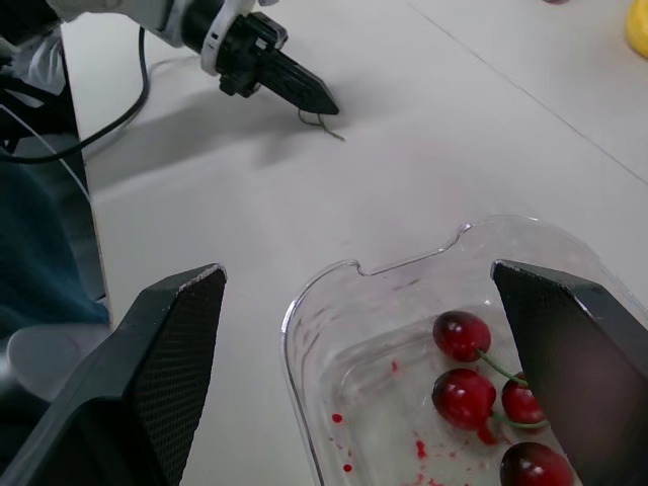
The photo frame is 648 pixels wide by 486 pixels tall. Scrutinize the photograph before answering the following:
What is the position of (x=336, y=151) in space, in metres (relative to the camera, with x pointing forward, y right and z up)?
(0.332, 0.008, 0.076)

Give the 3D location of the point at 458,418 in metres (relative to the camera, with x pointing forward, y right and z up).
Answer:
(0.194, 0.065, -0.086)

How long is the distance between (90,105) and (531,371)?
1.441ft

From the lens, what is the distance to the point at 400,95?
37.0 cm

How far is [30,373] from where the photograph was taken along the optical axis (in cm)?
35.2

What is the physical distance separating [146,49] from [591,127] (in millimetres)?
452

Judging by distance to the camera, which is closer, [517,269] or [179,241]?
[517,269]

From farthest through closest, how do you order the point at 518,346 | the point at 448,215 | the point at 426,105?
1. the point at 426,105
2. the point at 448,215
3. the point at 518,346

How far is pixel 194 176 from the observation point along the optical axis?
1.065 ft

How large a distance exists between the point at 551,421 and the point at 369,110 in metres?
0.322

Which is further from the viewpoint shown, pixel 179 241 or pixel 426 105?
pixel 426 105

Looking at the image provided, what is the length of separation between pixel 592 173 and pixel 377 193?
0.169 m

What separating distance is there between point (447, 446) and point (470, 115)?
27.0 cm

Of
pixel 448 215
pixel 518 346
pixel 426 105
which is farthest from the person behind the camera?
pixel 426 105

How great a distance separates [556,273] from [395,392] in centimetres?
15.6

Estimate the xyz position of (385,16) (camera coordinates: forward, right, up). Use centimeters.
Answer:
(45.7, 6.8, 26.1)

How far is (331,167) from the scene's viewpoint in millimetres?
322

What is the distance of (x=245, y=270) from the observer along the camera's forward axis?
0.891ft

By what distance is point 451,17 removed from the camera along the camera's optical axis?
450 millimetres

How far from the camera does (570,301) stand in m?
0.072

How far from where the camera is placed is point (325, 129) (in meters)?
0.348

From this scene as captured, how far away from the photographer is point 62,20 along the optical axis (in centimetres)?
28.7

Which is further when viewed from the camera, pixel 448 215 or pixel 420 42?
pixel 420 42
